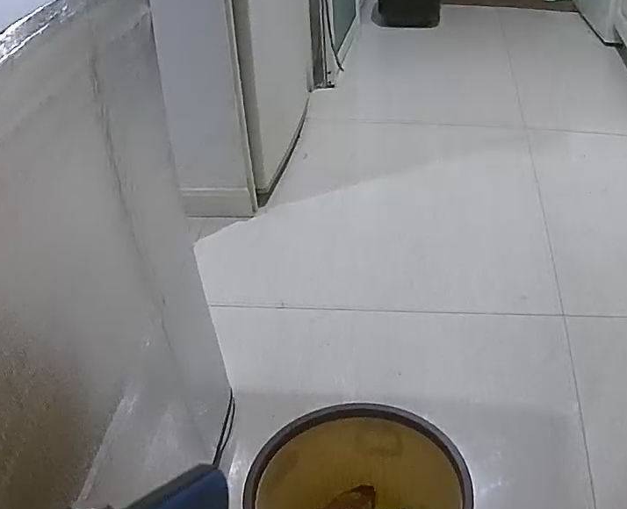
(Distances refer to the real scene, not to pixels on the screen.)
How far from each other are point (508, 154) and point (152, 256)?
120.6cm

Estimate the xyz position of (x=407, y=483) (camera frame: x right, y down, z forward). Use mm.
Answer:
(113, 291, 790)

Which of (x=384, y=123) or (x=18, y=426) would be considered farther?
(x=384, y=123)

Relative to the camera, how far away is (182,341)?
0.86 m

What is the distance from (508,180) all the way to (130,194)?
1.14 m

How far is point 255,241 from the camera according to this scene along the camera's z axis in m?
1.48

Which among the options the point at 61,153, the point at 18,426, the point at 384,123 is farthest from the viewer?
the point at 384,123

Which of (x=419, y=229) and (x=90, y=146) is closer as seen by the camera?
(x=90, y=146)

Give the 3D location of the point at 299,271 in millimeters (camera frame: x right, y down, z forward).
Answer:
(-29, 36, 1387)

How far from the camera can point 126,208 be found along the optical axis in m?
0.68

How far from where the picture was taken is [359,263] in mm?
1389

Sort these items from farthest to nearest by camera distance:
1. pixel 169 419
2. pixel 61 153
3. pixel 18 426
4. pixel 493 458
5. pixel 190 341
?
pixel 493 458, pixel 190 341, pixel 169 419, pixel 61 153, pixel 18 426

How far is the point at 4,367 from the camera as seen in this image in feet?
1.55

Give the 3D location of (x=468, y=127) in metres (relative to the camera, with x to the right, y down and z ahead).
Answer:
(0.437, -0.371, 1.830)

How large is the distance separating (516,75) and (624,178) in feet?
2.29

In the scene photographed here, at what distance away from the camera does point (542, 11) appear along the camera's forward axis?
2.70m

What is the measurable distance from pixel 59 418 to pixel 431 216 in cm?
110.0

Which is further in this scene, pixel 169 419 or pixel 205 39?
pixel 205 39

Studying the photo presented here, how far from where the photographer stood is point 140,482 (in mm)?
716

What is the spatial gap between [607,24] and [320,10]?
1183mm

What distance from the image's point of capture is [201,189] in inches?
60.91

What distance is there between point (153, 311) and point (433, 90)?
1.53m

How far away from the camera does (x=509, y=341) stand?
45.95 inches
